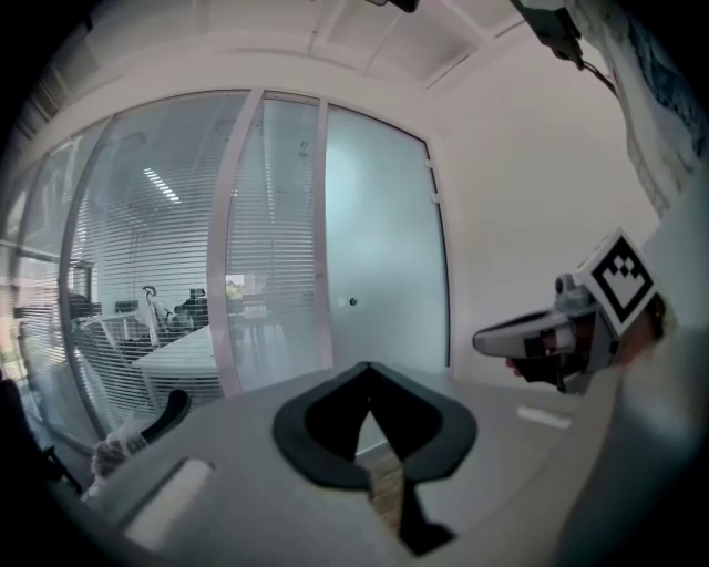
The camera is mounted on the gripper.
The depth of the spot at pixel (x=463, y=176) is 110 centimeters.
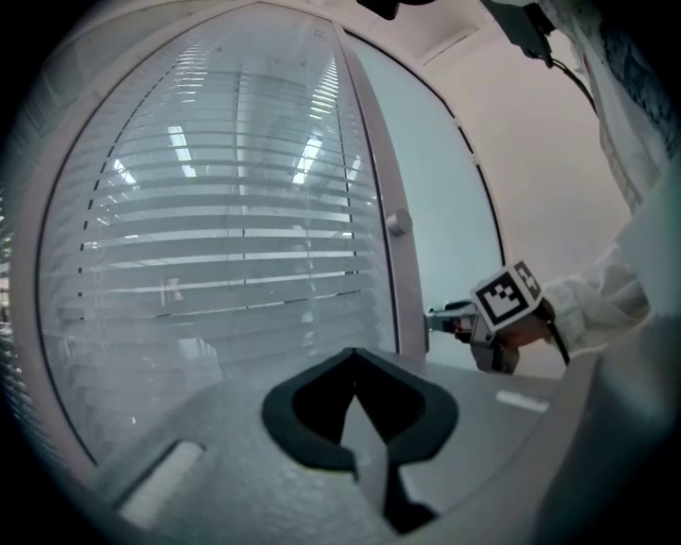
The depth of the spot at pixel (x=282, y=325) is 13 centimeters.
